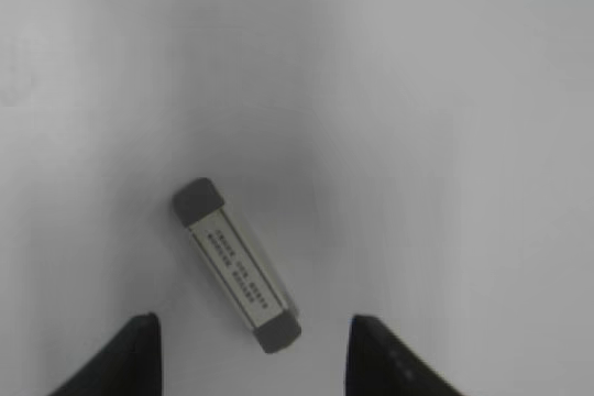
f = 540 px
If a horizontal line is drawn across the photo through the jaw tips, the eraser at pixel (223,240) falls above it.
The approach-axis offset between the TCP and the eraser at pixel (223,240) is 67 mm.
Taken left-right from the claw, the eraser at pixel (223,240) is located 9 mm left.
